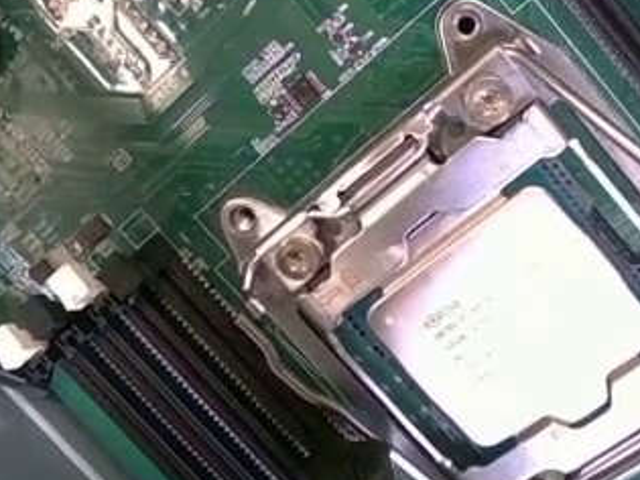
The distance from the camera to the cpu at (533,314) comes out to 152 mm.
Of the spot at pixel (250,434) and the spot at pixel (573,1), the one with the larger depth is the spot at pixel (250,434).
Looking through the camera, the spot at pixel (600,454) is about 160 mm away.
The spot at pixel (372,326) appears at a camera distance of 157 mm.
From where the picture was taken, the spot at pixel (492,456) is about 164 mm away.
